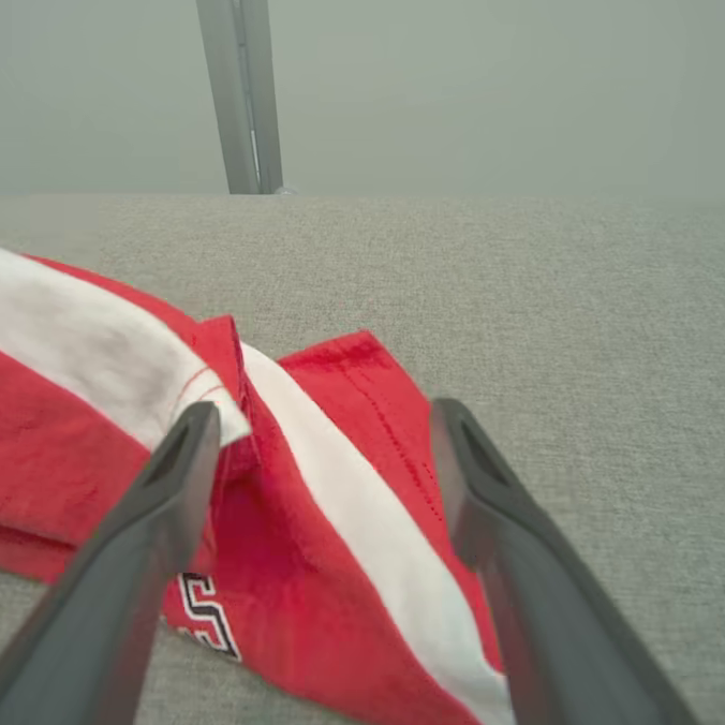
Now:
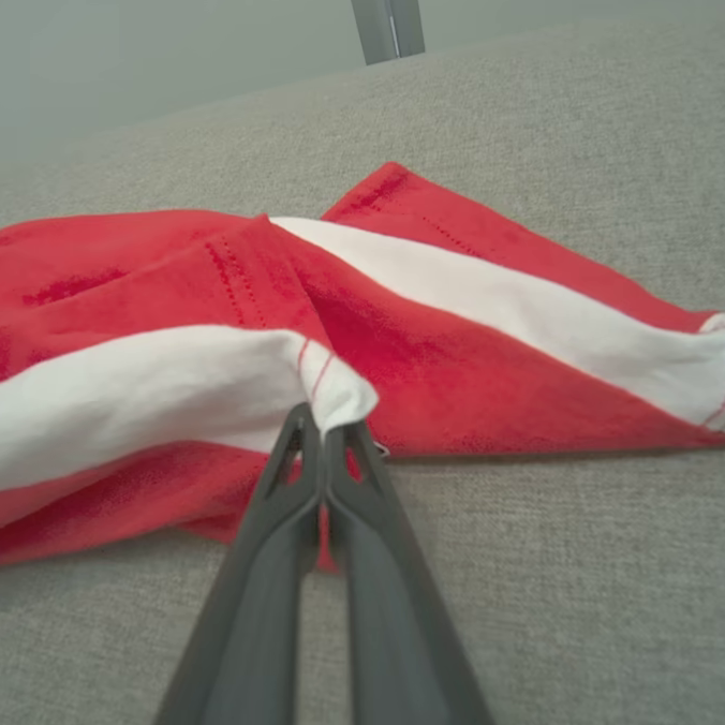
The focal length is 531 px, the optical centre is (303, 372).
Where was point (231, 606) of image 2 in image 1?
on the gripper
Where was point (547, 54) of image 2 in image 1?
[352, 232]
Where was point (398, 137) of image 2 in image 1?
[205, 291]
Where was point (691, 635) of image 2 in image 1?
out of view
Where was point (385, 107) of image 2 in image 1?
[203, 254]
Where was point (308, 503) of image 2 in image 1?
on the gripper
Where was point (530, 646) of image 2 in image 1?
out of view
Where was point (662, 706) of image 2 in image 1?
out of view
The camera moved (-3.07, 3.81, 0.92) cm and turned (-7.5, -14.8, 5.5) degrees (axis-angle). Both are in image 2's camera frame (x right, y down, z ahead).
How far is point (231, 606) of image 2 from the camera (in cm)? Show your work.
Match in image 1: it moves with the camera, so can't triangulate
Depth by eye ≈ 6.2 cm
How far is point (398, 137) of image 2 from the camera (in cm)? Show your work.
Match in image 1: (205, 291)
Lens distortion: small
With the camera's turn undone = (205, 291) rotated by (7.5, 14.8, -5.5) degrees = (332, 223)
Disparity in y = 223 - 137 = 86 px
Pixels from centre = 223 - 372 = -149 px
Depth = (focal length · move down - pixels from centre · move ahead) / disparity = (531 · 3.81 - (-149) · 0.92) / 86 = (2023.11 - (-137.08)) / 86 = 2160.19 / 86 = 25.1 cm
